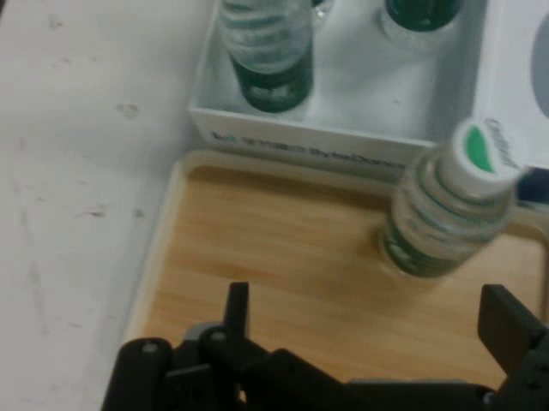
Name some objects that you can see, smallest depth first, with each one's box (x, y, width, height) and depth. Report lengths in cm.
- clear plastic water bottle: [381, 118, 146, 159]; 25.9 cm
- clear plastic water bottle: [220, 0, 93, 112]; 32.5 cm
- wooden tray: [126, 152, 423, 235]; 40.0 cm
- clear plastic water bottle: [381, 0, 81, 52]; 40.2 cm
- white box: [190, 0, 359, 181]; 43.6 cm

